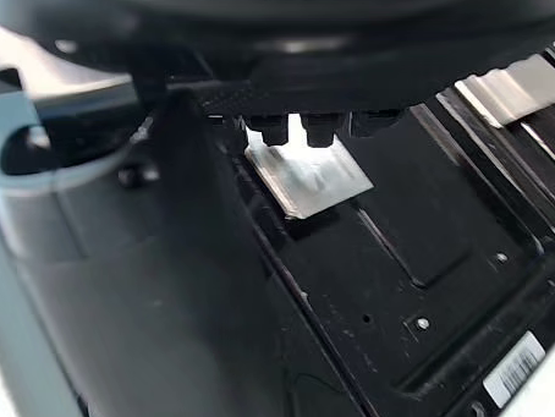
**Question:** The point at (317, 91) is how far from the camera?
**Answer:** about 6.6 cm

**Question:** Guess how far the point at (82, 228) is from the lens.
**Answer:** about 4.9 cm

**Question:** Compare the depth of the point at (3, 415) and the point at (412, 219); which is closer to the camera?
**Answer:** the point at (3, 415)

